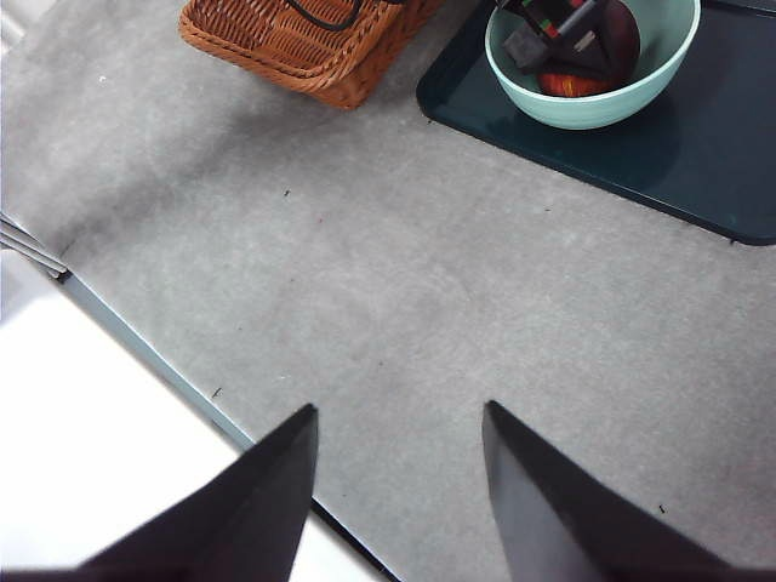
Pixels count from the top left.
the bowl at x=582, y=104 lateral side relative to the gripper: right
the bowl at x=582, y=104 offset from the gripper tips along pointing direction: 21.6cm
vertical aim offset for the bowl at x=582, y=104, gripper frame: up 5.8cm
